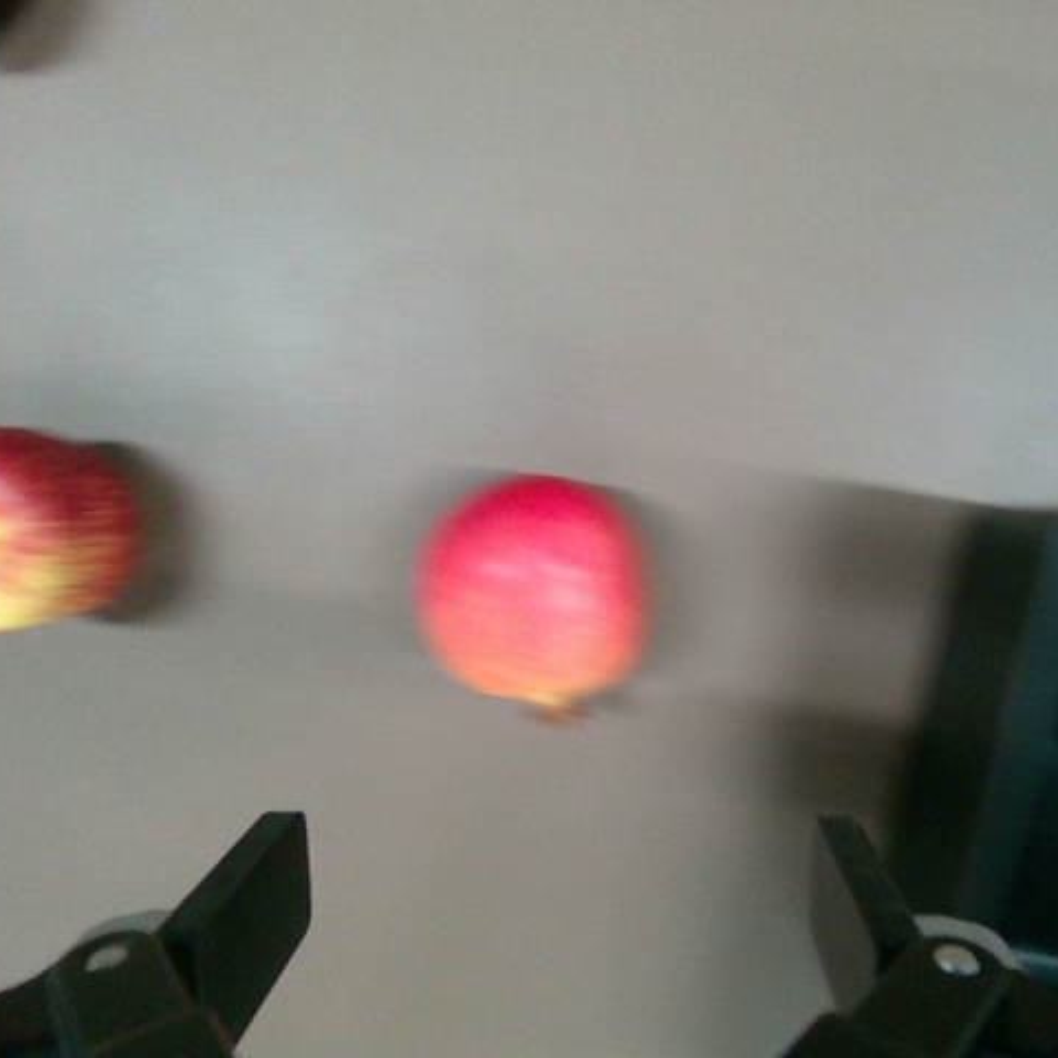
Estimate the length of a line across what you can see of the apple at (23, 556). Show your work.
Physical size: about 6.8 cm
Opposite edges: (23, 430), (23, 627)
Apparent size = 627 - 430 = 197 px
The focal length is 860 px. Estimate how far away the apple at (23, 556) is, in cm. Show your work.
Distance from the camera = focal length * physical size / apparent size = 860 * 6.8 / 197 = 29.7 cm
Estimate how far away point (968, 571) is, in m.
0.305
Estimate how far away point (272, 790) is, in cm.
35.3
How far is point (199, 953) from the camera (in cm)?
11.4
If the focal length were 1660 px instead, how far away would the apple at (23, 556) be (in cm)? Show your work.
Distance from the camera = focal length * physical size / apparent size = 1660 * 6.8 / 197 = 57.3 cm
